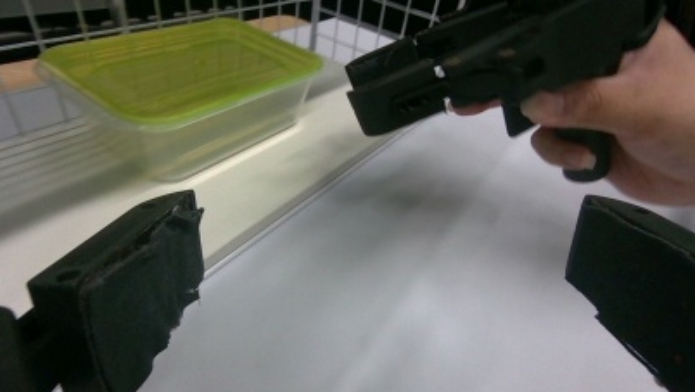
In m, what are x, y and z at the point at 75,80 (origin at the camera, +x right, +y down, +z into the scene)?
(-0.145, -0.062, 0.199)

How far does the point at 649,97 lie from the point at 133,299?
0.204m

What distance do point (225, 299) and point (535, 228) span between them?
0.705ft

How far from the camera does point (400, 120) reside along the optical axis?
0.166 metres

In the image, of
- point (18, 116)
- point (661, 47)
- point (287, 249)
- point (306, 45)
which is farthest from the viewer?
point (306, 45)

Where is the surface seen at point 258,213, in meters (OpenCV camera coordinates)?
(-0.052, 0.010, 0.218)

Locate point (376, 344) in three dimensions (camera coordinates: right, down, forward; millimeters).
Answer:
(14, 73, 183)

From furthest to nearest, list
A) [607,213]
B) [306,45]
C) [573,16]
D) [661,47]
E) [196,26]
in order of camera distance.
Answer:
[306,45] > [196,26] > [661,47] > [573,16] > [607,213]

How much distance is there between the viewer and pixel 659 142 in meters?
0.172

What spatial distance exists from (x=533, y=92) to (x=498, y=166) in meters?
0.186

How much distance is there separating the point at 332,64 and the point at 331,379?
324mm

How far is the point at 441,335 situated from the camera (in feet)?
0.631

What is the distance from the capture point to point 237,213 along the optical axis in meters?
0.216

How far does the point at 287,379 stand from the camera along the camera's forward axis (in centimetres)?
16.4

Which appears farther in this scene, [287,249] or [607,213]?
[287,249]

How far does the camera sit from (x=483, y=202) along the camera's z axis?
28.4 cm

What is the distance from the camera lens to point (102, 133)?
0.231 m

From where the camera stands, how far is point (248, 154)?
258mm

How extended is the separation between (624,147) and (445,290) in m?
0.119

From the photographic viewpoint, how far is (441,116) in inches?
15.00

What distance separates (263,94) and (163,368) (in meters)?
0.156

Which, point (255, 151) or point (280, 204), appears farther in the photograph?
point (255, 151)

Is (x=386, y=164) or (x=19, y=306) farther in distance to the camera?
(x=386, y=164)
